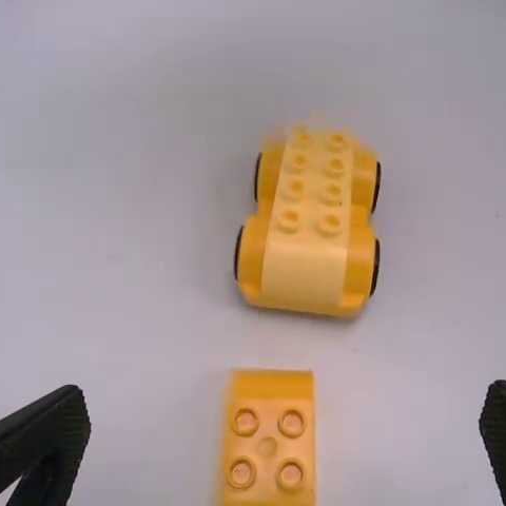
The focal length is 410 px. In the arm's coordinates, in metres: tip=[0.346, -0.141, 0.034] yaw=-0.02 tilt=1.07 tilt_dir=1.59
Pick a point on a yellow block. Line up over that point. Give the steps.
Yellow block: at (268, 439)
Where the gripper would land: (296, 445)
Gap right in the picture ≈ -0.009 m
Gap up in the picture ≈ 0.002 m
Picture right, in the arm's axes = (cos(yaw), sin(yaw)) = (cos(-0.02), sin(-0.02)) = (1.000, -0.020)
Picture up, in the arm's axes = (-sin(yaw), cos(yaw)) = (0.020, 1.000)
Move = gap right * picture right + gap up * picture up = -0.009 * (1.000, -0.020) + 0.002 * (0.020, 1.000) = (-0.009, 0.002) m
Goal = tip + move = (0.346, -0.141) + (-0.009, 0.002) = (0.337, -0.139) m
Length of the move = sqrt((-0.009)^2 + 0.002^2) = 0.009 m
Lined up to begin with (within 0.02 m)? 0.009 < 0.02, so yes
